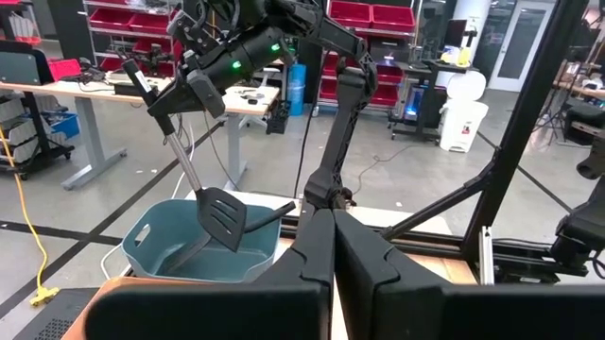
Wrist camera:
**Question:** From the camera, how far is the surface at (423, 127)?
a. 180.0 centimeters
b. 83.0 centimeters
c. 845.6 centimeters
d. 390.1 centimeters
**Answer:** d. 390.1 centimeters

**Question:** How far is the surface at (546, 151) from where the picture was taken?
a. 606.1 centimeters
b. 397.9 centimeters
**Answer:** b. 397.9 centimeters

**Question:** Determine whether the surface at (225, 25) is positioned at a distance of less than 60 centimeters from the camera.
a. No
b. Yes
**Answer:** b. Yes

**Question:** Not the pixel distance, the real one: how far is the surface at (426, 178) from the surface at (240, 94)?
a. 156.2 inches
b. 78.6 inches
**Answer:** b. 78.6 inches

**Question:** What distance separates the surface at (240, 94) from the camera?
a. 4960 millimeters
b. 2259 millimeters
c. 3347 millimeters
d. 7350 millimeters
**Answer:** b. 2259 millimeters

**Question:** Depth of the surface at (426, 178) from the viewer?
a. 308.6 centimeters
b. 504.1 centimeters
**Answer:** a. 308.6 centimeters

